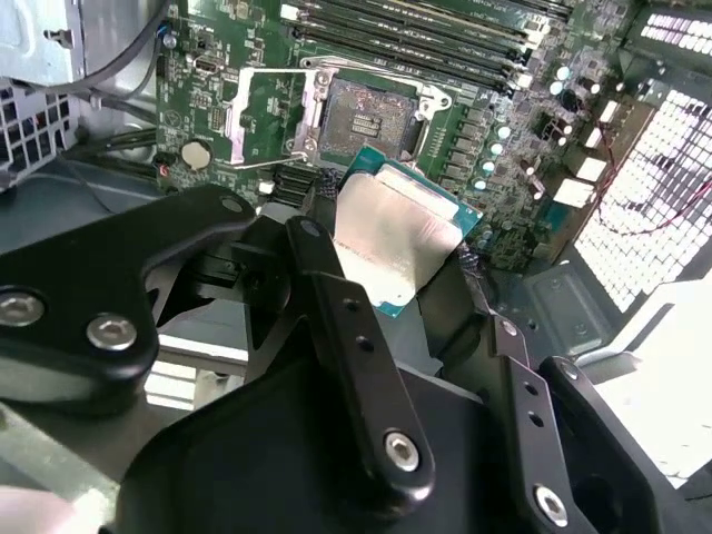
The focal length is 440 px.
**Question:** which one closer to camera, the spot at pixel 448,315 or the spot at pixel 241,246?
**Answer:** The spot at pixel 241,246 is the nearer one.

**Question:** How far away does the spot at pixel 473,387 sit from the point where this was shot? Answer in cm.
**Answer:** Close to 10.3 cm.

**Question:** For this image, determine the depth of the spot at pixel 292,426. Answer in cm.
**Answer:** The depth is 6.5 cm.

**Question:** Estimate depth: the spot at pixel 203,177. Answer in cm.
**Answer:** 33.2 cm.

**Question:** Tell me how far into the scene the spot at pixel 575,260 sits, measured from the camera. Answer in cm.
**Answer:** Roughly 30.7 cm.

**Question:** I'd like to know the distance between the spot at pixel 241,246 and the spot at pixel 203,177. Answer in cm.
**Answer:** It comes to 25.5 cm.

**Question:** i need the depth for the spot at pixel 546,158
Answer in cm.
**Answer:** It's roughly 31.6 cm from the lens.

